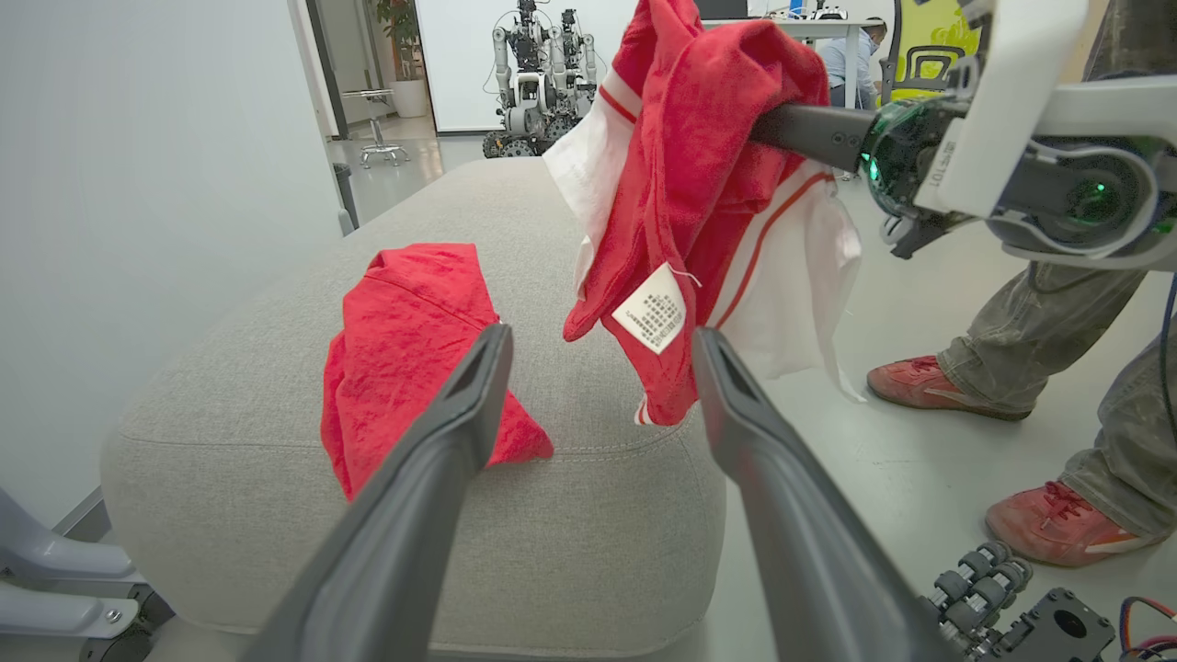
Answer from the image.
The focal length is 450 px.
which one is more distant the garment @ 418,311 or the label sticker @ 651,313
It's the garment.

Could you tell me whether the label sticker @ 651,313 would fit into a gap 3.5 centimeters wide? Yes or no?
yes

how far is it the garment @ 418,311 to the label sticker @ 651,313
Around 8.1 inches.

